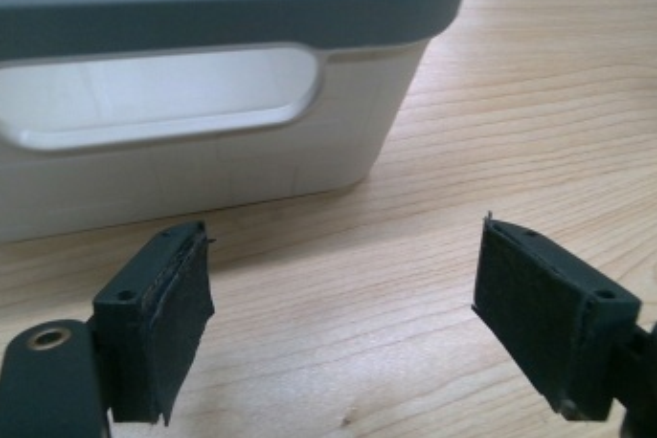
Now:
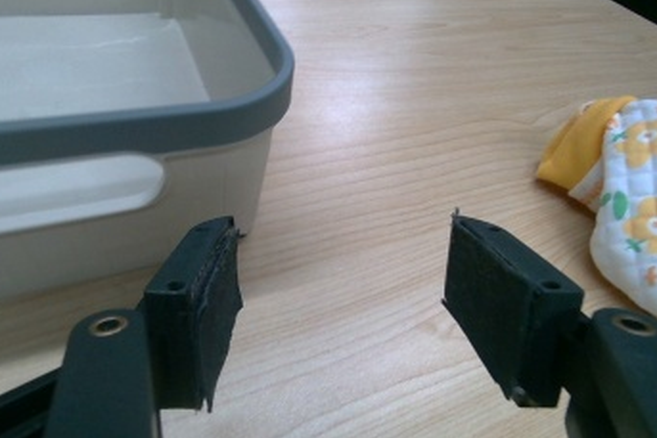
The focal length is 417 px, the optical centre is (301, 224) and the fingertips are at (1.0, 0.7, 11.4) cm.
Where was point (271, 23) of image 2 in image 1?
out of view
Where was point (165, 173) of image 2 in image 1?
[318, 80]
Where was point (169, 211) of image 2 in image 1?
[309, 131]
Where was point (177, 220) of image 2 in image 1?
[313, 145]
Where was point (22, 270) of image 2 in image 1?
[143, 192]
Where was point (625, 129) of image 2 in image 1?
out of view
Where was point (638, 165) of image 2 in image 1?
out of view
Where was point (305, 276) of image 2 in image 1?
[434, 222]
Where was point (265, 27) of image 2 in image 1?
out of view
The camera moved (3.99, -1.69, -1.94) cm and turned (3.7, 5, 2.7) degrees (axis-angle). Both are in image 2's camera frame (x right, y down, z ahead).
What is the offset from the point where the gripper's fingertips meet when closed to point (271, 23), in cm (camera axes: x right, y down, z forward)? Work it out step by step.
Same point in image 1: out of view, so can't triangulate
Depth ≈ 17.1 cm
Right of the camera = (x - centre x) · depth / focal length = (271 - 301) · 17.1 / 417 = -1.2 cm
Down from the camera = (y - centre y) · depth / focal length = (23 - 224) · 17.1 / 417 = -8.2 cm
From the fingertips = (right, down, depth) - fingertips = (-1.2, -8.2, 17.1) - (1.0, 0.7, 11.4) = (-2.2, -8.9, 5.7) cm
Between the fingers? no
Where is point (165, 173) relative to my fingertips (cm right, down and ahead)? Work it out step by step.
Same point in image 1: (318, 80)
Lens distortion: small
With the camera's turn undone = (318, 80) rotated by (-3.7, -5, -2.7) degrees = (276, 110)
Parallax in x = 276 - 165 = 111 px
Pixels from centre = 276 - 301 = -25 px
Depth = (focal length · move right - pixels from centre · move ahead) / parallax = (417 · 3.99 - (-25) · (-1.94)) / 111 = (1663.83 - 48.5) / 111 = 1615.33 / 111 = 14.6 cm
Right of the camera = (x - centre x) · depth / focal length = (165 - 301) · 14.6 / 417 = -4.8 cm
Down from the camera = (y - centre y) · depth / focal length = (173 - 224) · 14.6 / 417 = -1.8 cm
From the fingertips = (right, down, depth) - fingertips = (-4.8, -1.8, 14.6) - (1.0, 0.7, 11.4) = (-5.8, -2.5, 3.2) cm
Between the fingers? no
